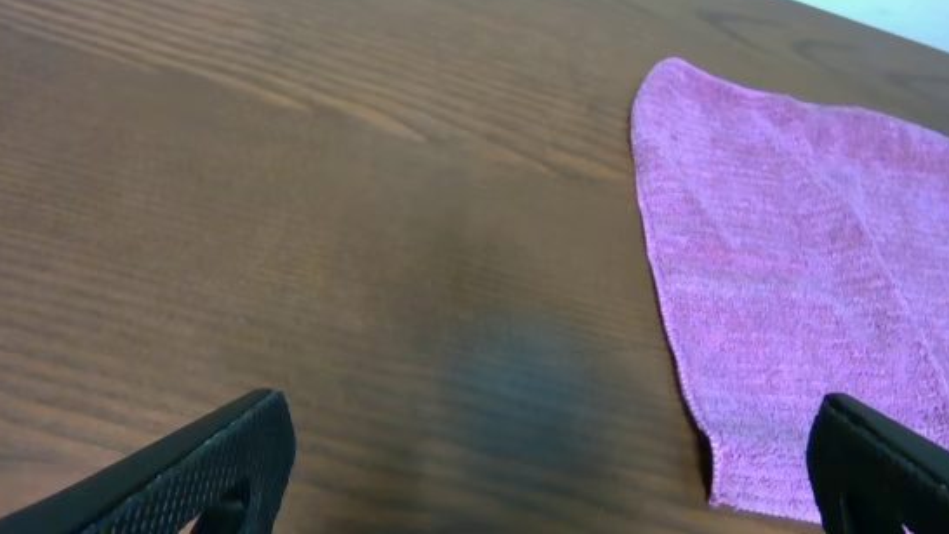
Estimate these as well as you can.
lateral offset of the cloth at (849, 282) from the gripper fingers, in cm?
right by 17.3

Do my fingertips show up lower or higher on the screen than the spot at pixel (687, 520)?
higher

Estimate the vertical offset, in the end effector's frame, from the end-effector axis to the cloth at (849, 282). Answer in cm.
down by 10.0

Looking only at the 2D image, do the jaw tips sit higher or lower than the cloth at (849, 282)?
lower

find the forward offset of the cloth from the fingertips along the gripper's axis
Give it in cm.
20.3

